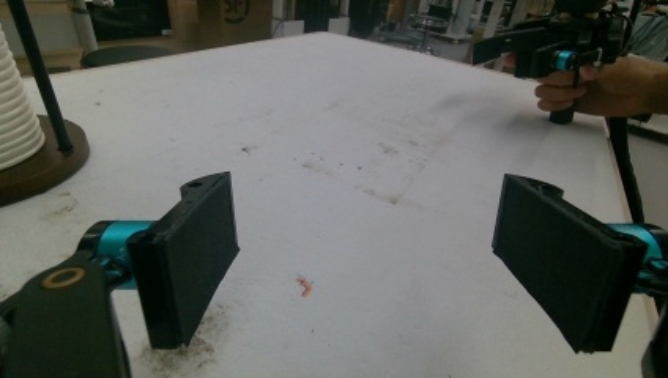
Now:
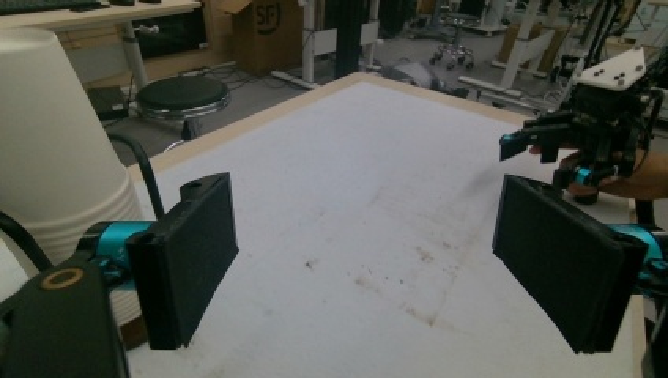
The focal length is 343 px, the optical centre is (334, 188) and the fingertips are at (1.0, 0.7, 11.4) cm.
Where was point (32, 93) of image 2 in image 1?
out of view
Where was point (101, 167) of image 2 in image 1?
out of view
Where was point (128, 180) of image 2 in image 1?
out of view
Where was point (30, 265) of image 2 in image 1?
out of view
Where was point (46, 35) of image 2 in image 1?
out of view
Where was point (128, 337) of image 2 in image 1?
out of view
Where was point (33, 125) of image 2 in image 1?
out of view
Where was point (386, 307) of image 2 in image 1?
[339, 187]
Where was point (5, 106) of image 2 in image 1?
out of view
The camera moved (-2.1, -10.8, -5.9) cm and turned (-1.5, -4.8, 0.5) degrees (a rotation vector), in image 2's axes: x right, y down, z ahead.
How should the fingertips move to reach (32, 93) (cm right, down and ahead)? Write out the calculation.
Same point in image 1: out of view, so can't triangulate
Depth: about 16.3 cm
Right of the camera: about -14.5 cm
Down from the camera: about -4.6 cm
Offset = (right, down, depth) - fingertips = (-14.5, -4.6, 16.3) - (1.0, 0.7, 11.4) = (-15.5, -5.3, 4.9) cm
Between the fingers? no
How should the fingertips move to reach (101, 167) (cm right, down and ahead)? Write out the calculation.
Same point in image 1: out of view, so can't triangulate
Depth: about 20.3 cm
Right of the camera = (x - centre x) * depth / focal length = (101 - 334) * 20.3 / 343 = -13.8 cm
Down from the camera = (y - centre y) * depth / focal length = (167 - 188) * 20.3 / 343 = -1.2 cm
Offset = (right, down, depth) - fingertips = (-13.8, -1.2, 20.3) - (1.0, 0.7, 11.4) = (-14.8, -1.9, 8.9) cm
Between the fingers? no
